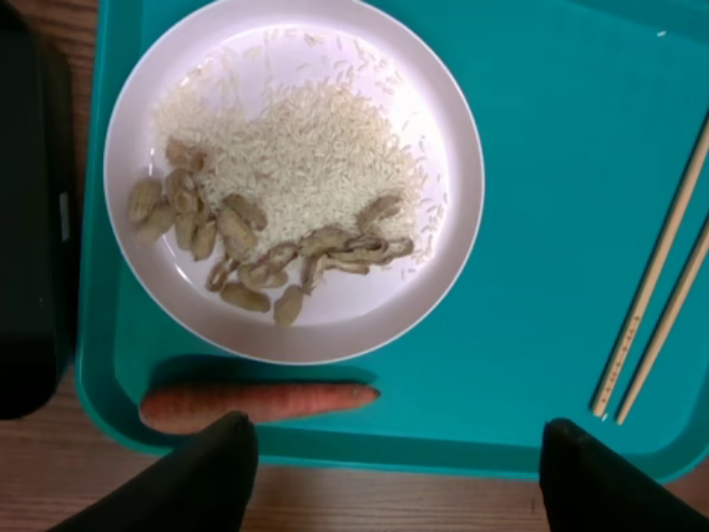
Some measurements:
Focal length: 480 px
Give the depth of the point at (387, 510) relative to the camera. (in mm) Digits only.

320

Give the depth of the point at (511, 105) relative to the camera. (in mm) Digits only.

261

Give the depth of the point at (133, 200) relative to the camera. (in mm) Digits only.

243

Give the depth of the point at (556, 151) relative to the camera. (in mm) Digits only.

269

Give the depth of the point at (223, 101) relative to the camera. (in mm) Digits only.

242

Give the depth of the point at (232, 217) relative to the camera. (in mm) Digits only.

240

